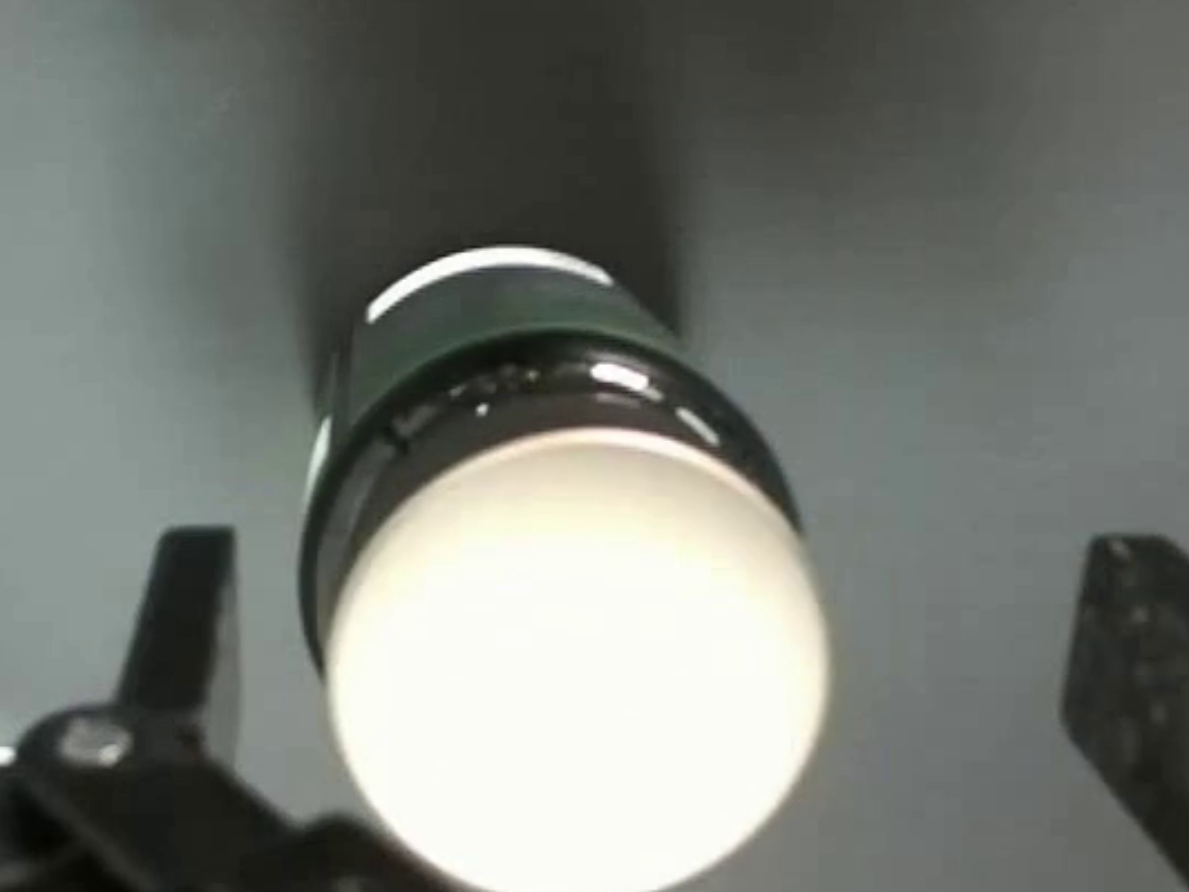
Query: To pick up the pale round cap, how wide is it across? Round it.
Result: 2 inches
